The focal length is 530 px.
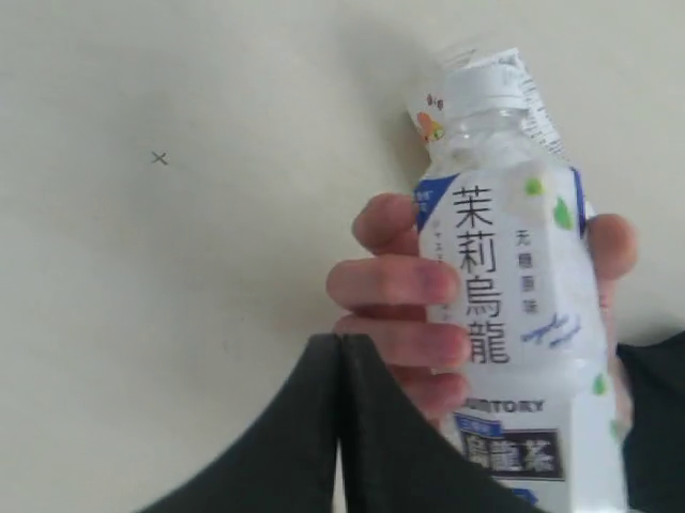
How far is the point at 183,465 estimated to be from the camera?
0.257 metres

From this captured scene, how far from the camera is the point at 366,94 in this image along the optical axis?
325 millimetres

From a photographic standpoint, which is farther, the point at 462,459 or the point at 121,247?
the point at 121,247

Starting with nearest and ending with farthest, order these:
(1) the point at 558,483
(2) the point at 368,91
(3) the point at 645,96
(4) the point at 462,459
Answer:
(4) the point at 462,459 → (1) the point at 558,483 → (2) the point at 368,91 → (3) the point at 645,96

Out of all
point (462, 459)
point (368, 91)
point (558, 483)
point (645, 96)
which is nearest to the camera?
point (462, 459)

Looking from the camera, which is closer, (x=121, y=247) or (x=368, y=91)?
(x=121, y=247)

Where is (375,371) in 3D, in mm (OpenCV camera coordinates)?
(6, 25, 97)

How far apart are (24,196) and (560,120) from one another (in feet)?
1.111

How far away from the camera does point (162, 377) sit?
0.259 meters

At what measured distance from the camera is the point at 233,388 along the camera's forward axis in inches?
10.65

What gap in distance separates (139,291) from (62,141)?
8.2 cm

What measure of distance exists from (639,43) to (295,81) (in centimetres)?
29.4

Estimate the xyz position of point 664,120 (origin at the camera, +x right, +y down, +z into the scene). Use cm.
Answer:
(25.4, -8.9, 41.9)

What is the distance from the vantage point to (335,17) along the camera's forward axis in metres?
0.326

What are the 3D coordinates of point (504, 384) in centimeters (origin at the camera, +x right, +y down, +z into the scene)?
(5.1, 4.7, 16.5)

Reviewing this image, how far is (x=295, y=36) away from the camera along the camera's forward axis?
31.4 centimetres

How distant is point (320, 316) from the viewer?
0.292m

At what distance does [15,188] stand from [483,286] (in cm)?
21.6

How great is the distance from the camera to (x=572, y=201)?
0.570ft

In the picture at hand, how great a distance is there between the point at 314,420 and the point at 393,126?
10.57 inches

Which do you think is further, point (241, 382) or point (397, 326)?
point (241, 382)

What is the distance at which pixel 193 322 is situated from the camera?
0.268 m

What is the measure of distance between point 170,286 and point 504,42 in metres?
0.278
